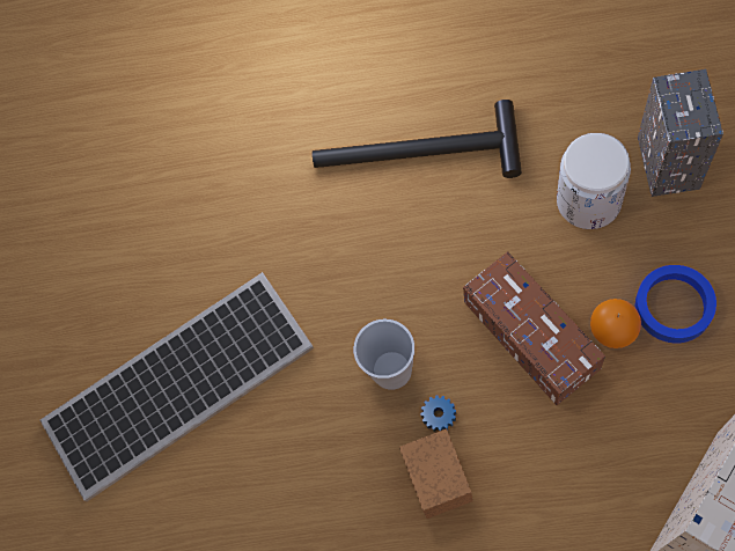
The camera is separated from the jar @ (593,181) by 134 centimeters.
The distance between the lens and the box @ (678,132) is 131 centimeters.
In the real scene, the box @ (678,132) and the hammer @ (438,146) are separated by 34 centimeters, point to point.
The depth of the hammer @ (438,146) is 150 centimeters.
